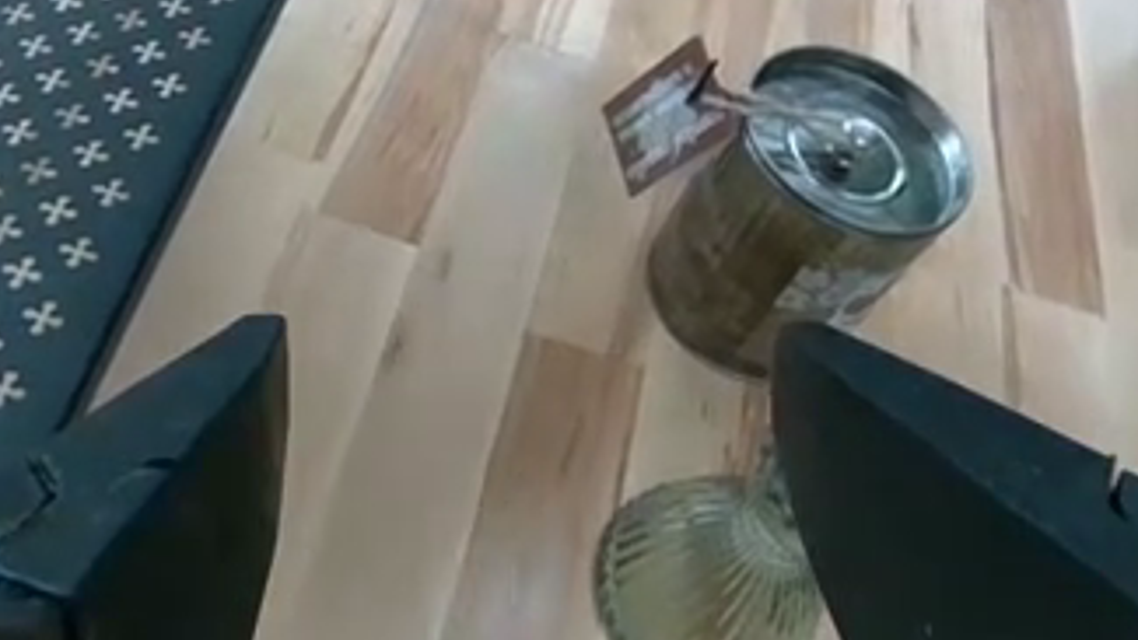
Operator: Let's figure out how wide the metal tin is.
Options: 142 millimeters | 67 millimeters | 302 millimeters | 642 millimeters
Robot: 67 millimeters
Operator: Along its longest axis, how long is the metal tin?
Options: 227 millimeters | 449 millimeters | 114 millimeters | 890 millimeters
Robot: 114 millimeters
Operator: What's the z-distance of the metal tin from the camera?
Options: 339 millimeters | 679 millimeters | 1360 millimeters | 2727 millimeters
Robot: 339 millimeters
